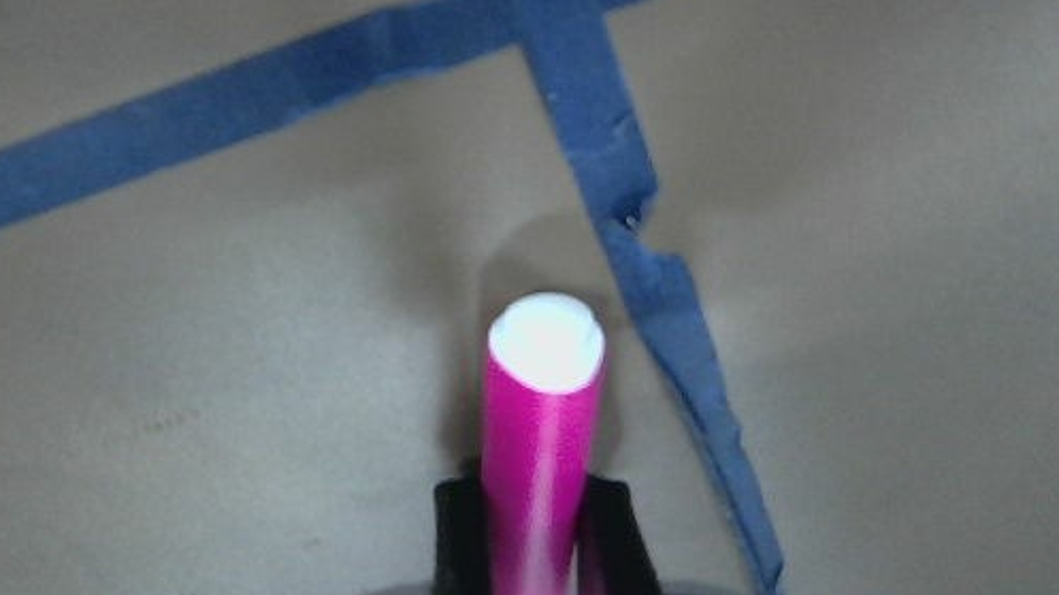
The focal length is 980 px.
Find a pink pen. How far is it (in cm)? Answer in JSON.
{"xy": [546, 346], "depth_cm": 12.9}
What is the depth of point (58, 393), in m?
0.144
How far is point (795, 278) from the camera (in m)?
0.136
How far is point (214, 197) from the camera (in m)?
0.125
